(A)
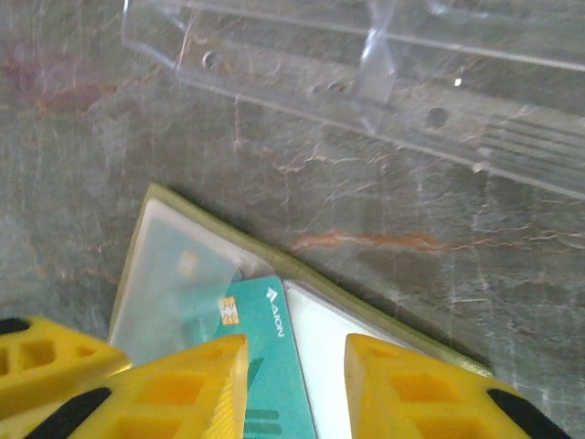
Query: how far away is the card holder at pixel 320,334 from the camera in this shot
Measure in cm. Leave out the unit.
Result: 12.8
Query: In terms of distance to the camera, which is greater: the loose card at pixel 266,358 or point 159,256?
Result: point 159,256
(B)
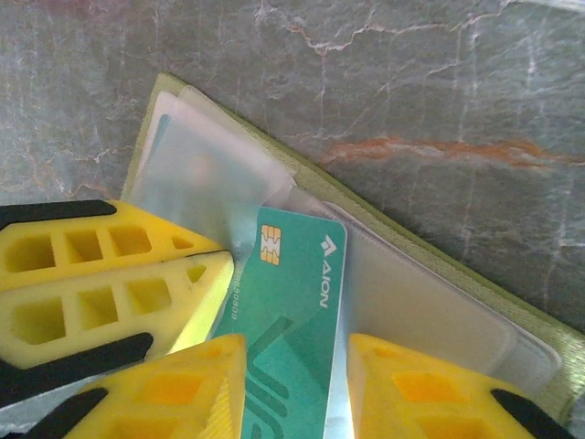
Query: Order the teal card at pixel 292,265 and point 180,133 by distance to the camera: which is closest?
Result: teal card at pixel 292,265
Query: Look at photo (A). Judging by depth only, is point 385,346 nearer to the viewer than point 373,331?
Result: Yes.
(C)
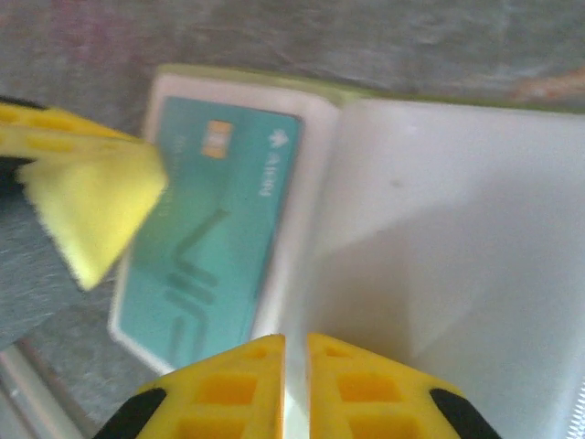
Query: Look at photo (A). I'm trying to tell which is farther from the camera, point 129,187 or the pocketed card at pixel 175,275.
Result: point 129,187
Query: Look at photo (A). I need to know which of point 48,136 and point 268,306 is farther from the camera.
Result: point 48,136
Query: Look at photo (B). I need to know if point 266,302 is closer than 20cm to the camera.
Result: Yes.
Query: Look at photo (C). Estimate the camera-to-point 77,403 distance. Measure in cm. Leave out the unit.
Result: 16.6
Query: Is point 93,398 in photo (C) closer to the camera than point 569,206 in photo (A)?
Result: No.
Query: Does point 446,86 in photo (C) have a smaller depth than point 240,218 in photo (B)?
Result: Yes.
